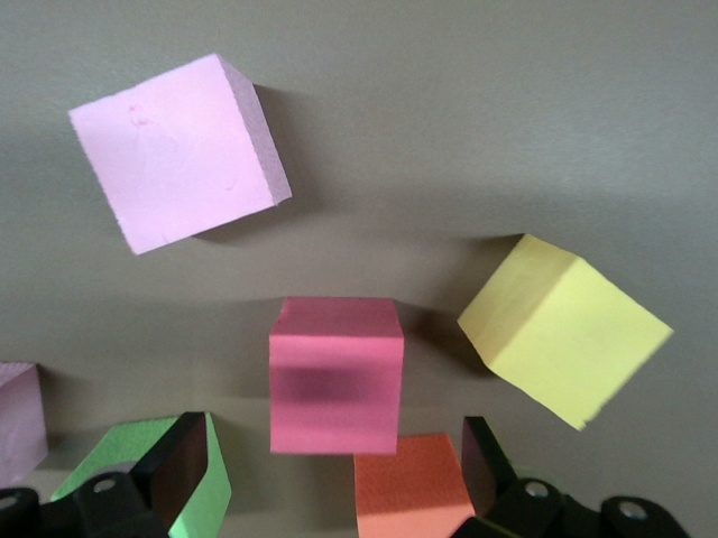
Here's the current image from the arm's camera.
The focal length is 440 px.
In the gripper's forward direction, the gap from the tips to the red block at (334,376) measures 3 cm.
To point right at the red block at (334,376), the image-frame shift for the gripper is up.
